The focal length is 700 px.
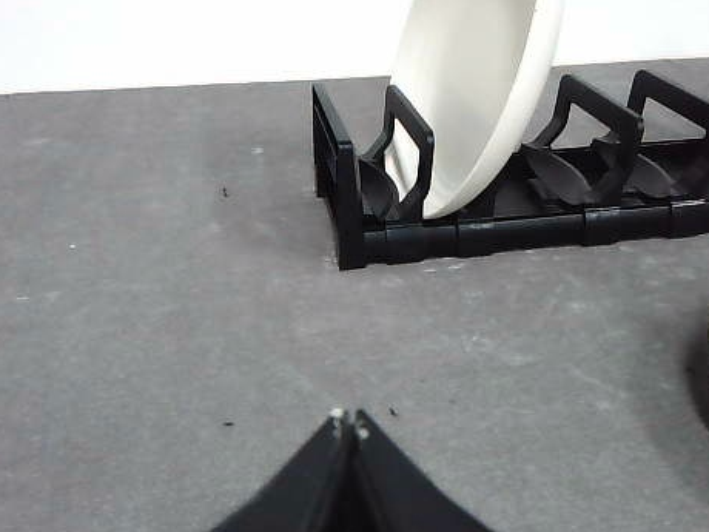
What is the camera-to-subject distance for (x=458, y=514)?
3.53 inches

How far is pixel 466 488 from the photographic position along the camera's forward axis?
0.275 m

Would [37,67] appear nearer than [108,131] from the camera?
No

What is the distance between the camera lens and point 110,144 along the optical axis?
58.8 cm

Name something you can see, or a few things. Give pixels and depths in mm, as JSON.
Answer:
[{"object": "rack", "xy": [569, 205], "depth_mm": 457}]

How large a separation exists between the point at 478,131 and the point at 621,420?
175 mm

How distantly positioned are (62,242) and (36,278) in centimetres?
4.3

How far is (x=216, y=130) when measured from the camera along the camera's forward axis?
0.618 meters

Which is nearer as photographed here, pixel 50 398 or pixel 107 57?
pixel 50 398

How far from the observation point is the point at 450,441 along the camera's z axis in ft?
0.971

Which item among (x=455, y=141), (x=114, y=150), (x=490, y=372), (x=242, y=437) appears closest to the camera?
(x=242, y=437)

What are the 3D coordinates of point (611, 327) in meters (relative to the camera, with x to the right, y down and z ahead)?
(0.134, 0.032, 0.368)

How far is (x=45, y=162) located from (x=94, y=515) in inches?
14.60

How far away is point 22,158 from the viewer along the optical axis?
0.561 metres

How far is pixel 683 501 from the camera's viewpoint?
0.884ft

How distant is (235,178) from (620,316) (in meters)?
0.294

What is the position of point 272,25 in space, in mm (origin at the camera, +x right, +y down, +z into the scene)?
(-84, -246, 727)

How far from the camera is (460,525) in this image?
0.087m
